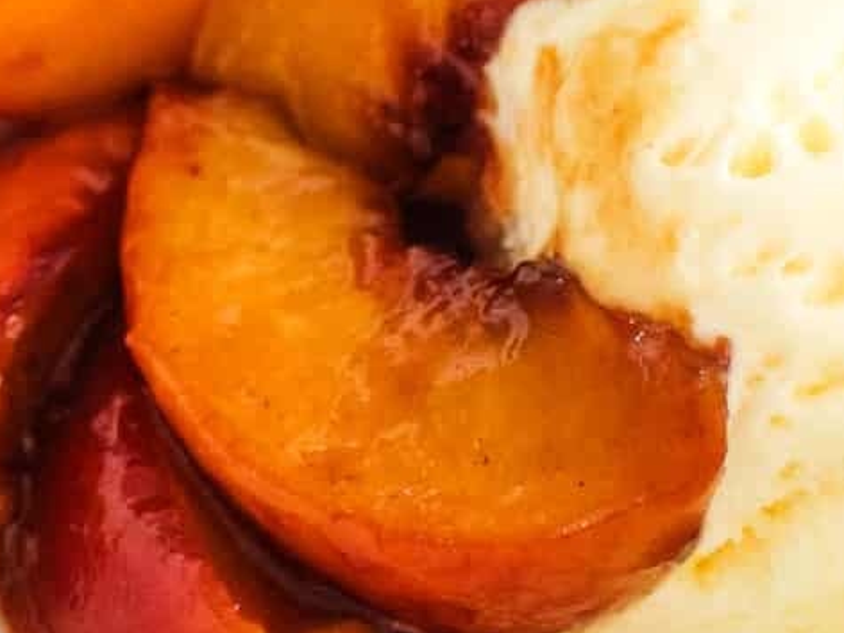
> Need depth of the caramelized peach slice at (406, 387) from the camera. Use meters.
0.325 m
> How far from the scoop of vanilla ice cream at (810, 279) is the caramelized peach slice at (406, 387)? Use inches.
1.3 in
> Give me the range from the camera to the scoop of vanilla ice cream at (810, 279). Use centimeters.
33.8 cm
